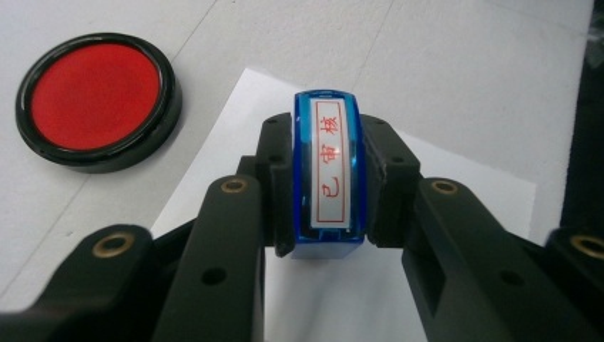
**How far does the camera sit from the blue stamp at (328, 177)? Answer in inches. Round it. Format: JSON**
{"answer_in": 3}

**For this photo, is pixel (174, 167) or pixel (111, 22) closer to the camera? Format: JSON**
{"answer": "pixel (174, 167)"}

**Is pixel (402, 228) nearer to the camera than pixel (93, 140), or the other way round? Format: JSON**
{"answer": "pixel (402, 228)"}

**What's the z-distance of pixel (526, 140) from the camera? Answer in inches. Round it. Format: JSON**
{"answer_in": 6}

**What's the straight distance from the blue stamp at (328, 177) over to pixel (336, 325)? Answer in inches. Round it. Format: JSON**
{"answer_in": 3}

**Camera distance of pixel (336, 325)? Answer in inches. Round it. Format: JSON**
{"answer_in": 5}

